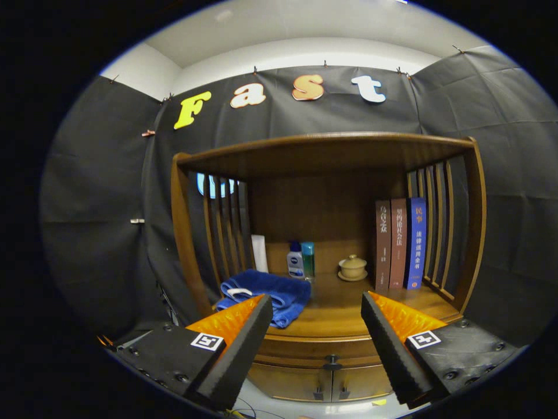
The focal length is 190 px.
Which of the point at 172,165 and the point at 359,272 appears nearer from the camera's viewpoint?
the point at 172,165

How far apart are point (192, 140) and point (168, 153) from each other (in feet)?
0.687

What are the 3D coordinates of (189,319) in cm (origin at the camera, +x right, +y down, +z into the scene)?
(-77.4, 95.2, 113.6)

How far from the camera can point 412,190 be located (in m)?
0.499

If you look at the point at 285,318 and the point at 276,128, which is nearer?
the point at 285,318

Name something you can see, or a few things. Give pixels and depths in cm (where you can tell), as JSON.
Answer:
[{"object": "folded blue towel", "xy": [287, 291], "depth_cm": 37.8}, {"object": "lidded ceramic cup", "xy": [353, 267], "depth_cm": 48.0}, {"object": "countertop", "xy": [342, 308], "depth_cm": 34.7}, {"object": "wooden cabinet", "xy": [324, 163]}, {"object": "small dark knob", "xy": [332, 365]}, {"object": "white tube", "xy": [259, 253], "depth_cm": 57.2}]

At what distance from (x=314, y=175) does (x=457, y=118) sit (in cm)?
91.7

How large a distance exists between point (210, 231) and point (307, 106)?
3.197 ft

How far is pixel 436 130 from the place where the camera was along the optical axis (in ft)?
2.360

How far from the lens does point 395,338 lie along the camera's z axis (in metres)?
0.057

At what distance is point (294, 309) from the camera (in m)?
0.344

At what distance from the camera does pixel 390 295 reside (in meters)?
0.352

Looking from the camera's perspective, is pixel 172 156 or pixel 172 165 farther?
pixel 172 156

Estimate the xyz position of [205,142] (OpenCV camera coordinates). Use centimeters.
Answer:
(-47.7, -47.0, 106.2)

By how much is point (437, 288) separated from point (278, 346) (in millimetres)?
387

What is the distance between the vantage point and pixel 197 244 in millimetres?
1084

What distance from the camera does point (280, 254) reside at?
2.097 ft

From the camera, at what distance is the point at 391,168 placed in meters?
0.460
